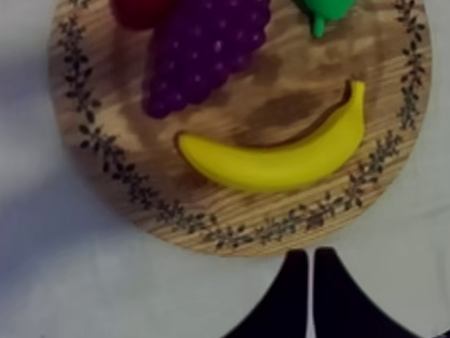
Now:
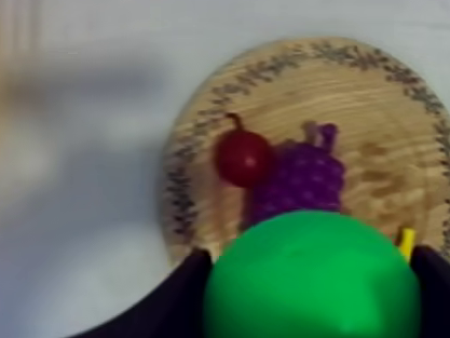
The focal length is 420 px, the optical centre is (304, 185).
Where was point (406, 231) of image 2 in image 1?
[355, 85]
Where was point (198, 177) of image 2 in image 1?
[93, 26]
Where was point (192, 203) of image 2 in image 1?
[86, 58]
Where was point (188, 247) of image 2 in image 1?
[81, 114]
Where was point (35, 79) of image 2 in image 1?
out of view
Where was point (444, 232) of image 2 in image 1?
[402, 89]
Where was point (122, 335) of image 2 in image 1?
on the gripper
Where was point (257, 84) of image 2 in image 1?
out of view
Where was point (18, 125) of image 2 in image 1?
out of view
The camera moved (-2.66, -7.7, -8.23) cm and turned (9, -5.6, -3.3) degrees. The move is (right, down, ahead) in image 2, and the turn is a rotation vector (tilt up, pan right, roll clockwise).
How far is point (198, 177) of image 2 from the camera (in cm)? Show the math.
Same point in image 1: (93, 26)
Lens distortion: too large to triangulate
Depth by eye ≈ 38.5 cm
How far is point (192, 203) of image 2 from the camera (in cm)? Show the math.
Same point in image 1: (86, 58)
Lens distortion: too large to triangulate
Depth by eye ≈ 38.5 cm
